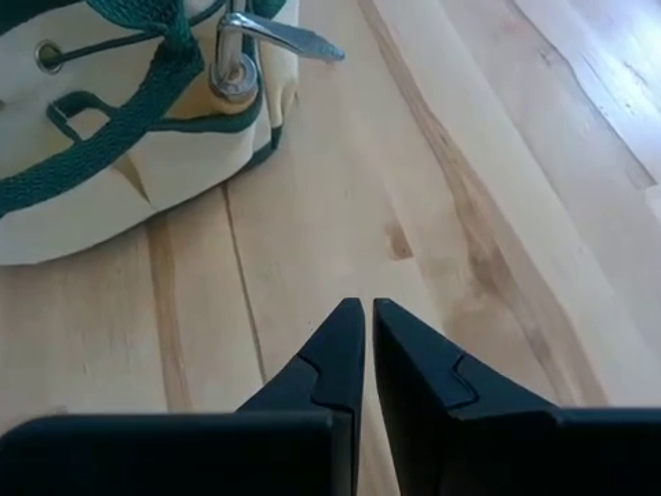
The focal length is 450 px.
(1) Distance of the surface at column 562, row 59 from the lens? Roughly is fine. Reply in plain English.
Solution: Its depth is about 289 mm.
(2) Distance of the surface at column 456, row 251 from the lens? Roughly is fine. Reply in plain English.
Solution: Its depth is about 231 mm.
(3) Distance of the surface at column 233, row 321 from the lens? Roughly is fine. Reply in plain English.
Solution: Its depth is about 217 mm.
